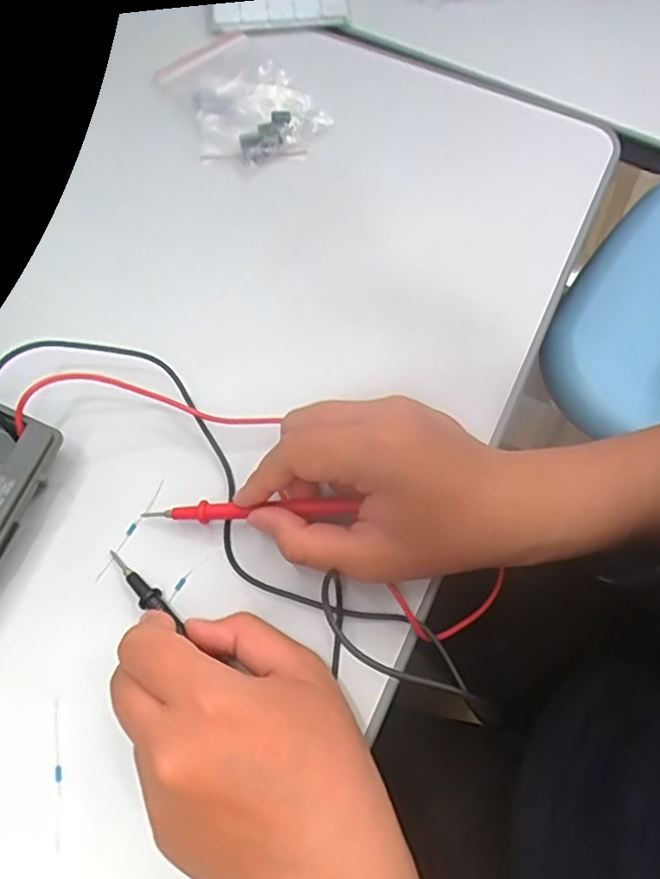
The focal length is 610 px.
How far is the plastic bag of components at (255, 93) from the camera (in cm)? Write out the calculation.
Edges: (221, 37), (294, 156)
True size ≈ 9.1 cm
Size in the image = √((294 − 221)² + (156 − 37)²) = 140 px
Distance = focal length × true size / size in the image = 610 × 9.1 / 140 = 39.6 cm
